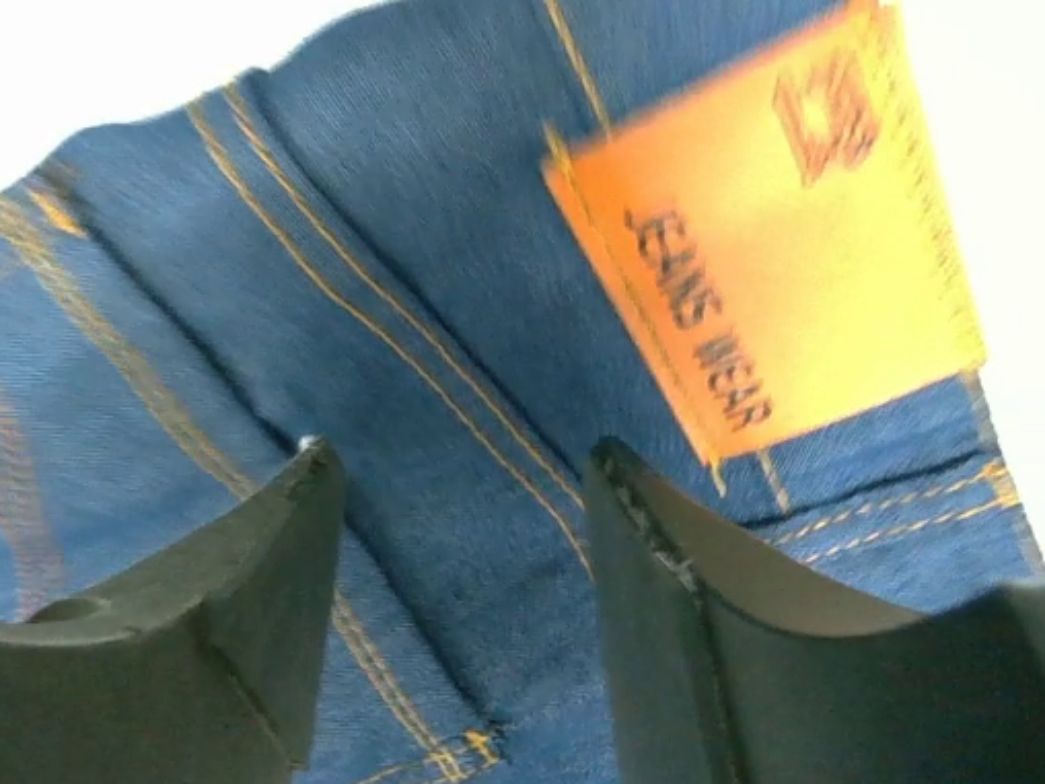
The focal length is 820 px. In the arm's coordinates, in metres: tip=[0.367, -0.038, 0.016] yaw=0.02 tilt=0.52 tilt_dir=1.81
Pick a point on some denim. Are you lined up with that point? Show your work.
Denim: at (54, 375)
Where the gripper would land: (455, 410)
Error right in the picture ~ -0.086 m
Error up in the picture ~ 0.004 m
Picture right, in the arm's axes = (cos(yaw), sin(yaw)) = (cos(0.02), sin(0.02)) = (1.000, 0.020)
Picture up, in the arm's axes = (-sin(yaw), cos(yaw)) = (-0.020, 1.000)
Move = error right * picture right + error up * picture up = -0.086 * (1.000, 0.020) + 0.004 * (-0.020, 1.000) = (-0.086, 0.002) m
Target = tip + move = (0.367, -0.038) + (-0.086, 0.002) = (0.281, -0.036) m
Distance to move = sqrt((-0.086)**2 + 0.002**2) = 0.086 m
Lined up (within 0.02 m)? 0.086 >= 0.02, so no
